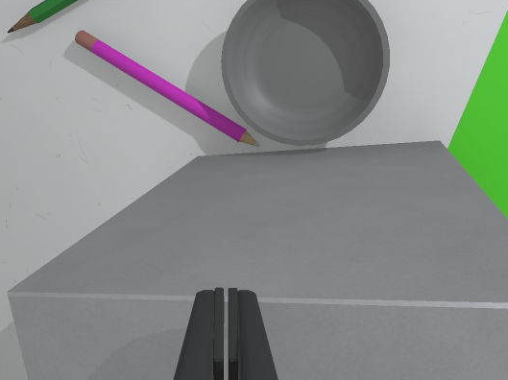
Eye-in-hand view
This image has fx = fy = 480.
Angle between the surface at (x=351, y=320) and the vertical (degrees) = 90
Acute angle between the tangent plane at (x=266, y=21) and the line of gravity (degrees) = 53
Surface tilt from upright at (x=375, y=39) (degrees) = 36
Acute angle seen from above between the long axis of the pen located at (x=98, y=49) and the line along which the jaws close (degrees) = 29
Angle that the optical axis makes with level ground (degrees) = 70
